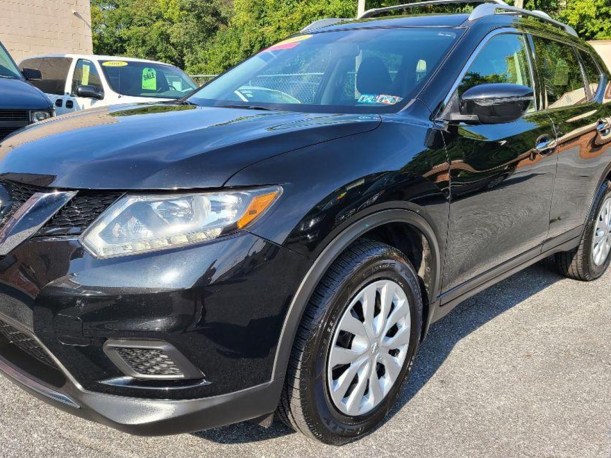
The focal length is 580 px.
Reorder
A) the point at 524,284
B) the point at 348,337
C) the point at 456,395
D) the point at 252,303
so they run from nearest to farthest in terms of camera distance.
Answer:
the point at 252,303 → the point at 348,337 → the point at 456,395 → the point at 524,284

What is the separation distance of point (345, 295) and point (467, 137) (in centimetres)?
104

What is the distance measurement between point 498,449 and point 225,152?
61.5 inches

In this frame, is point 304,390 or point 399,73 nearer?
point 304,390

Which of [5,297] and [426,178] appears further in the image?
[426,178]

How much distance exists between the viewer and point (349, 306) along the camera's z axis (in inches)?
83.4

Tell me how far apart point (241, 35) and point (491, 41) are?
3548 cm

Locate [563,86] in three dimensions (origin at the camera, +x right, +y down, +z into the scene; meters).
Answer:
(1.62, -0.89, 3.68)

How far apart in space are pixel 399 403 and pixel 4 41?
19597 millimetres

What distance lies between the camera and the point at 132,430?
1.81m

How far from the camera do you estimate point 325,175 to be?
6.50 ft

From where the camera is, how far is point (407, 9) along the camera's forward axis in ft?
14.4

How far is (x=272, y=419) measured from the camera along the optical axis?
209 cm

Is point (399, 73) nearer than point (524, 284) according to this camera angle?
Yes

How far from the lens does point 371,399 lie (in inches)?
90.5

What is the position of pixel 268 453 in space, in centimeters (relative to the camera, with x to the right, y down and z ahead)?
(-14, 86, 223)

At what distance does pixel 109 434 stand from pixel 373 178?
1.44m

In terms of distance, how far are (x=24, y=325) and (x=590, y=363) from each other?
2698mm

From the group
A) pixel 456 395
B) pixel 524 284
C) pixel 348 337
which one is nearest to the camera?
pixel 348 337

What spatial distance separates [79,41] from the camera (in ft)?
66.2

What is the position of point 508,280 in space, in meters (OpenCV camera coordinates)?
(1.50, 0.38, 4.36)

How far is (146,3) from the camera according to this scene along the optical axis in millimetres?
71115

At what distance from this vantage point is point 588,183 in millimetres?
3872
